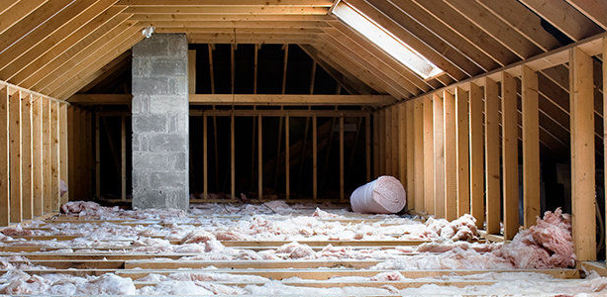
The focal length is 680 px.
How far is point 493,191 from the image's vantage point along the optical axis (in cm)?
651

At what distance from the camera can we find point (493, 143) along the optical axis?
6.49 m

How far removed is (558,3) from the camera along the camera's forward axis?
469cm

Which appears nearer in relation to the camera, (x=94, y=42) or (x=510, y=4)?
(x=510, y=4)

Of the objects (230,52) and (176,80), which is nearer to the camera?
(176,80)

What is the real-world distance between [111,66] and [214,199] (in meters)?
2.94

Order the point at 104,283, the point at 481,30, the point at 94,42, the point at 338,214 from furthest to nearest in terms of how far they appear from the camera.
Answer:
the point at 338,214
the point at 94,42
the point at 481,30
the point at 104,283

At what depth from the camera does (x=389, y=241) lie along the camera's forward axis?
6.17m

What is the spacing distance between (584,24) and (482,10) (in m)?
0.95

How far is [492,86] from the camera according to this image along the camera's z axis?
6.52m

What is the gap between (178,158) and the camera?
9484 mm

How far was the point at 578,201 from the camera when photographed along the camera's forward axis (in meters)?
4.89

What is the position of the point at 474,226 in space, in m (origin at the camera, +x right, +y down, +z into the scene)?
(1.65, 0.75, 6.73)

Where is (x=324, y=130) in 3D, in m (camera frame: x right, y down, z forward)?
(0.39, -0.35, 13.04)

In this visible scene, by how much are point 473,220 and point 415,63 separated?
7.34ft

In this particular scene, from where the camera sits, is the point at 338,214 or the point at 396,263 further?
the point at 338,214

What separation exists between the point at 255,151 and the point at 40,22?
23.8ft

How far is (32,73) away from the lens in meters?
7.50

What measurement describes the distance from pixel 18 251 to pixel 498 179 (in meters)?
4.36

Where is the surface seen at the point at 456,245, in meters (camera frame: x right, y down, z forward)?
(1.23, 0.78, 5.60)

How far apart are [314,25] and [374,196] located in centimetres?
246

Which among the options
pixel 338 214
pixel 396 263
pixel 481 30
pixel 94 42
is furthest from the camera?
pixel 338 214

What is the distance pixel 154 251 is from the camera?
5.39 m
